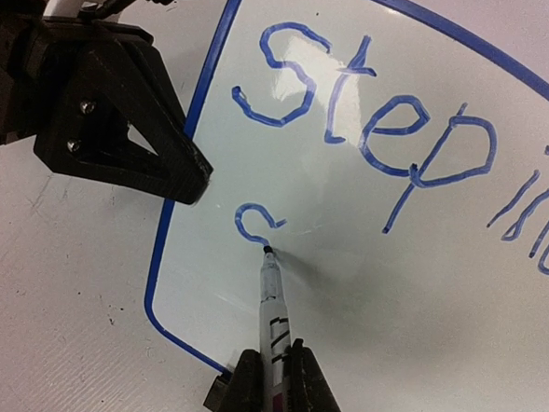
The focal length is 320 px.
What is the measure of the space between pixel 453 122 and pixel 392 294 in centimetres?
7.3

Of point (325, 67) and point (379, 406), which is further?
point (379, 406)

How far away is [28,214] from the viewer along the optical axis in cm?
23.0

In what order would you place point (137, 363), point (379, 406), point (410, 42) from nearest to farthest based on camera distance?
point (410, 42) → point (379, 406) → point (137, 363)

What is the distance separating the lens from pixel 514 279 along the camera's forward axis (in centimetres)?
10.5

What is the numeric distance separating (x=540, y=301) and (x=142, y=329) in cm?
23.7

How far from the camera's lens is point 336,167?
0.116 meters

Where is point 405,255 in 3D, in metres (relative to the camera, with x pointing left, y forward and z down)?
(-0.052, 0.118, 0.020)

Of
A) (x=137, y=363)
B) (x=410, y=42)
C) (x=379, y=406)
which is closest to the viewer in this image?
(x=410, y=42)

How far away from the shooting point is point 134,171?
132 millimetres

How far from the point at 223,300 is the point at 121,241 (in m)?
0.125

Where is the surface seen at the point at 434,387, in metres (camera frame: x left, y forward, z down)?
(-0.083, 0.135, 0.095)

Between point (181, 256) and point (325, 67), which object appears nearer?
point (325, 67)

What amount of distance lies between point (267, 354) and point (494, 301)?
0.098m

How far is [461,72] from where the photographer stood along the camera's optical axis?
0.090 m

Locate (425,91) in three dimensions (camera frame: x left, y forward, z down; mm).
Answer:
(-51, 96, -39)

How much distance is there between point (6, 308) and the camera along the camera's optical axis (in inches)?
7.32

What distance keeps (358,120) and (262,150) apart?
0.126 ft

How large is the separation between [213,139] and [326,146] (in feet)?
0.151

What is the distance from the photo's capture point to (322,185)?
120 millimetres

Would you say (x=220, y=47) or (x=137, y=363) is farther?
(x=137, y=363)

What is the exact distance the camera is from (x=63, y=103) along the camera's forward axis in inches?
4.37

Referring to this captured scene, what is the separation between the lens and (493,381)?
0.404 feet
